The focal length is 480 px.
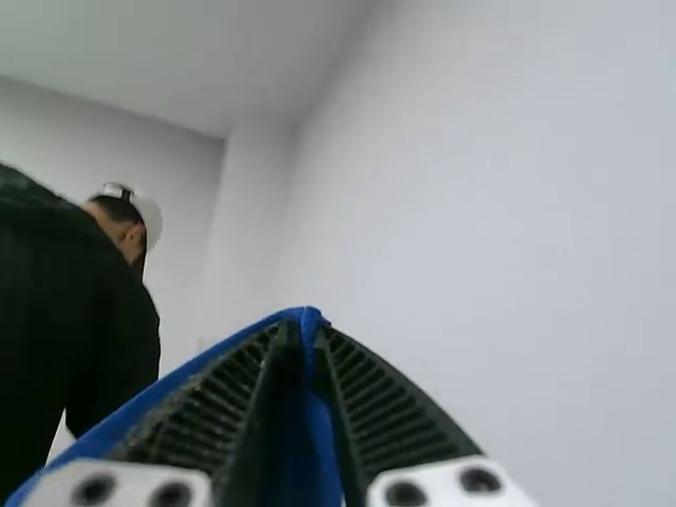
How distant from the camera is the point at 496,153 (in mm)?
609

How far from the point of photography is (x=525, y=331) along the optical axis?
50.3 centimetres

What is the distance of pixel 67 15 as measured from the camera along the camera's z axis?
1412 millimetres

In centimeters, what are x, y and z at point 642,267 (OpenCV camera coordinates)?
(25.1, 1.7, 39.0)

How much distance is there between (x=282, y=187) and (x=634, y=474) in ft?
4.778

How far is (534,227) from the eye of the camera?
1.706 ft

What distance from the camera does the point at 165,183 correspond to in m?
1.777

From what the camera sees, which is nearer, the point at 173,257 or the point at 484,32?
the point at 484,32

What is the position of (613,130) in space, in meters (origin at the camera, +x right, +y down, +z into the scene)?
(0.261, -0.108, 0.448)

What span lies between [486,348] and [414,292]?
19.0 cm

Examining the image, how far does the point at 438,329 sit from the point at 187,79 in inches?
51.92

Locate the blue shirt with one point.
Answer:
[301, 445]

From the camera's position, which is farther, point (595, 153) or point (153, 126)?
point (153, 126)

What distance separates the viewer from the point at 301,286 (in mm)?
1210

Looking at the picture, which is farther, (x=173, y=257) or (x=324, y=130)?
(x=173, y=257)

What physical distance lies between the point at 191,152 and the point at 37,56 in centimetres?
56.8

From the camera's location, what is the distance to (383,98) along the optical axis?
3.245 feet

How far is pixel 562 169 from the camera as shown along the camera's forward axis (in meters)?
0.498
